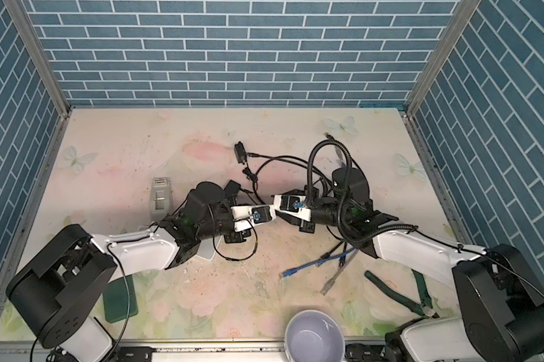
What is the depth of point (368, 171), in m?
1.076
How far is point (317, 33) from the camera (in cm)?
105.8
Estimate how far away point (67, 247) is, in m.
0.481
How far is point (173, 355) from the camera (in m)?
0.778
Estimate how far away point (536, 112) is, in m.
0.779
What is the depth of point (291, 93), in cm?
123.4
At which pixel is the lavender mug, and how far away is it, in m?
(315, 340), 0.781 m
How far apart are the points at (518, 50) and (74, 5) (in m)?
1.100
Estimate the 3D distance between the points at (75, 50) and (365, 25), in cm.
85.5
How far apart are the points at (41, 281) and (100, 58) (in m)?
0.800
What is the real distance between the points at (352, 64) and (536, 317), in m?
0.833
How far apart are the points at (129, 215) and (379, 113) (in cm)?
88.5
